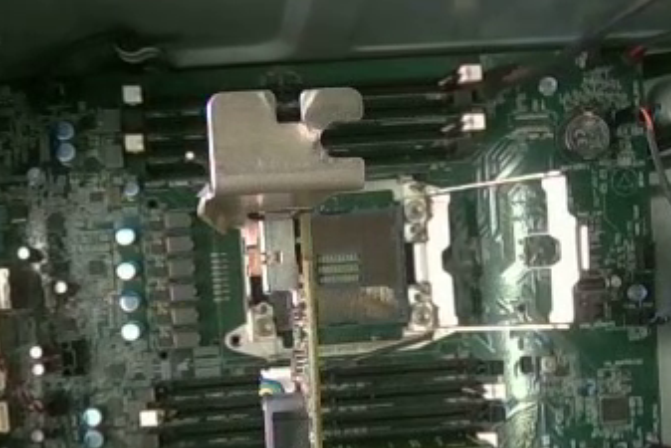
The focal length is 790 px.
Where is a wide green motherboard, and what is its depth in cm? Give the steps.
Position in the image: (494, 411)
Opposite edges: (24, 380), (654, 348)
Span in pixels = √((654 − 24)² + (380 − 348)²) = 631 px
Physical span ≈ 28.1 cm
Distance = focal length × physical span / span in pixels = 790 × 28.1 / 631 = 35.2 cm
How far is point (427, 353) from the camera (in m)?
0.348
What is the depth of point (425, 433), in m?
0.346
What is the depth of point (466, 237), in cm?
34.7
